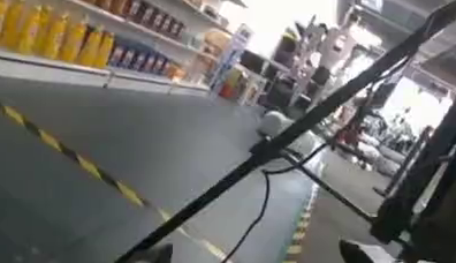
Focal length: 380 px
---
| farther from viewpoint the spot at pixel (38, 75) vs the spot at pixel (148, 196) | the spot at pixel (38, 75) |
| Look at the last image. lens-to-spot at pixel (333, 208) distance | 258 centimeters |
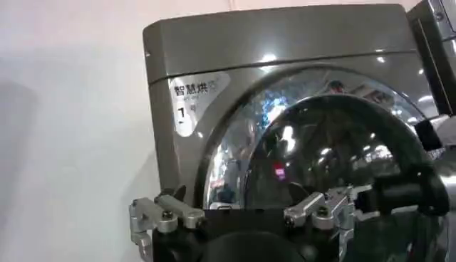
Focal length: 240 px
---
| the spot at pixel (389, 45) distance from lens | 54 centimeters |
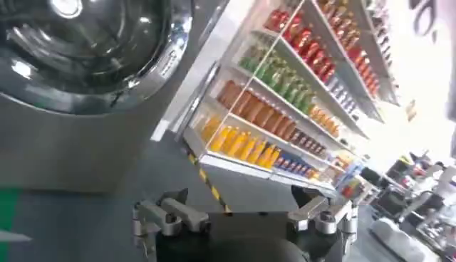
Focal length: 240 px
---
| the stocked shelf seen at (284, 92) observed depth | 177 centimeters |
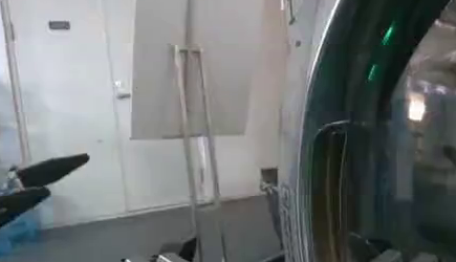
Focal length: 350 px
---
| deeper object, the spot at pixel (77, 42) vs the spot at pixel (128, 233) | the spot at pixel (77, 42) |
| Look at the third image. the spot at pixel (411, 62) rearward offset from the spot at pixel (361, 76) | 91 centimeters |
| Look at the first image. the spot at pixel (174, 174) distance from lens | 167 centimeters |
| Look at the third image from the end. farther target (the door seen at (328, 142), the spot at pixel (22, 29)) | the spot at pixel (22, 29) |
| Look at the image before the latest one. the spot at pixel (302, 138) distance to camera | 236 centimeters |
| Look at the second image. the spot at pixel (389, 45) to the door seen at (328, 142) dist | 28 centimeters |
